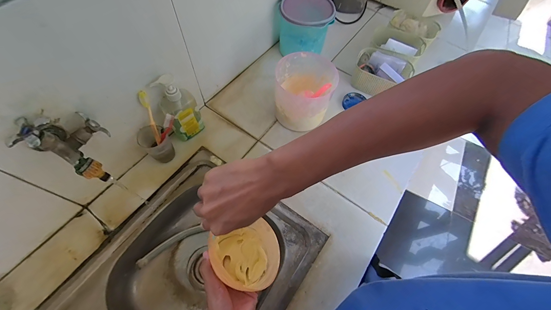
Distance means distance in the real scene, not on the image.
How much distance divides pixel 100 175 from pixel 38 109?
137 mm

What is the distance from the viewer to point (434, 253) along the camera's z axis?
1.41 metres

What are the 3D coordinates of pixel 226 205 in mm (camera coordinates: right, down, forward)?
(-55, 56, 266)

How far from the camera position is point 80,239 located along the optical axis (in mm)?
536

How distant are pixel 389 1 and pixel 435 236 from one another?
4.318 ft

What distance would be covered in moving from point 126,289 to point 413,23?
118.4cm

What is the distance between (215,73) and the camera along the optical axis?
70.9cm

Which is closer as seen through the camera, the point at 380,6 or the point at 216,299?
the point at 216,299

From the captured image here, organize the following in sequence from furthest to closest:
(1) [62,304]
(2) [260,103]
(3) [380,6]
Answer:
(3) [380,6] → (2) [260,103] → (1) [62,304]

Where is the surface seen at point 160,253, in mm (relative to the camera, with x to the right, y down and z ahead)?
(-303, 260, 630)

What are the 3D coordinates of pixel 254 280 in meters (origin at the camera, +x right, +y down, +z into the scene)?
(-0.034, 0.207, 0.394)

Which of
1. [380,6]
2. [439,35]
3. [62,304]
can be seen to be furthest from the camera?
[380,6]

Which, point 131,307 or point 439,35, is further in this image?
point 439,35

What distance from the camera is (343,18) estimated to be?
1.01 m

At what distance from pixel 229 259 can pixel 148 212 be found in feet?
0.91

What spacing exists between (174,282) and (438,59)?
3.881ft

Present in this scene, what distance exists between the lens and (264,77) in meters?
0.78

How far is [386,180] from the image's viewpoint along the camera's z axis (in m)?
0.64

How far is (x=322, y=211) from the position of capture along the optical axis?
59.0 centimetres

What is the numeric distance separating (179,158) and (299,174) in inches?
19.28

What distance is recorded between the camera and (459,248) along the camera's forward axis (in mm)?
1398

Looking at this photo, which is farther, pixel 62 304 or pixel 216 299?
pixel 62 304

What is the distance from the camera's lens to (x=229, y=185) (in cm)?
26.8
